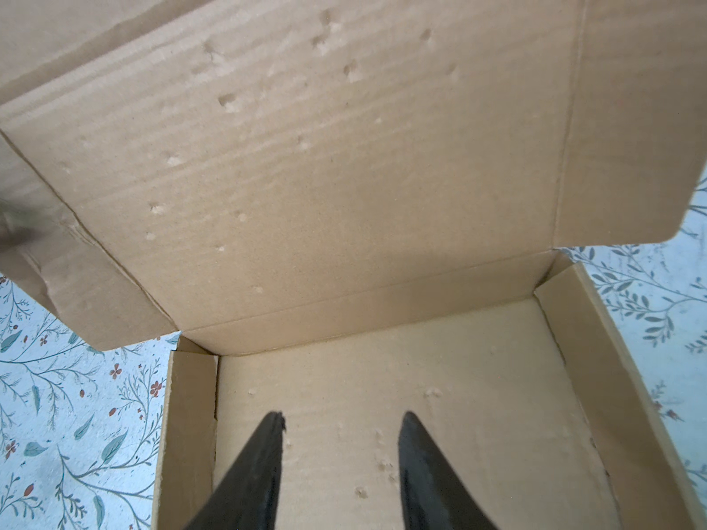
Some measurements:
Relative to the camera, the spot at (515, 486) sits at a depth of 19 centimetres.
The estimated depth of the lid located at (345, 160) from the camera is 14 centimetres.
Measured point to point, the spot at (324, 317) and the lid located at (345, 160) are 12 centimetres apart.
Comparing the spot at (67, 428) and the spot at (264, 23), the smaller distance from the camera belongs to the spot at (264, 23).
